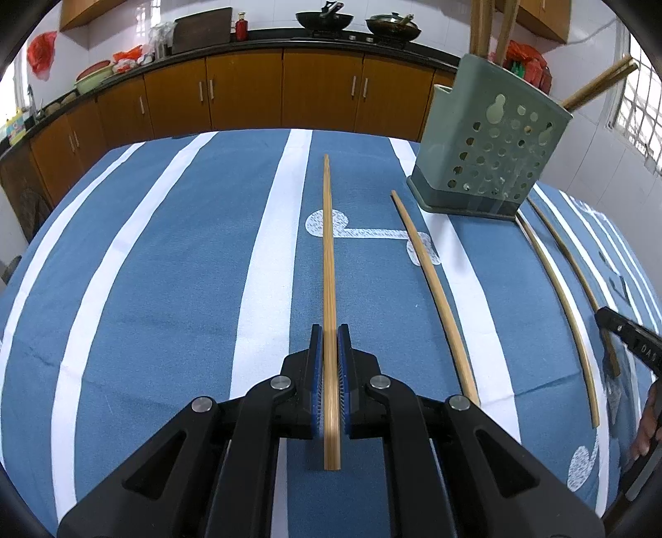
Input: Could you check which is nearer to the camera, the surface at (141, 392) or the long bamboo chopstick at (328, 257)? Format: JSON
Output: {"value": "surface at (141, 392)"}
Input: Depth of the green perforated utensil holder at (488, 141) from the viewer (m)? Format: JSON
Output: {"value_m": 0.155}
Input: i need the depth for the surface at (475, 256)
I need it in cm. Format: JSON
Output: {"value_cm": 18.2}
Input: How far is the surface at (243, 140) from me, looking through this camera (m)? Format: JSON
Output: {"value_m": 0.271}
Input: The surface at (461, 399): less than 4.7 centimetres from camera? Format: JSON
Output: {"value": false}
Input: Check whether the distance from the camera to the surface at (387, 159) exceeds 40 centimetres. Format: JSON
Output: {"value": false}
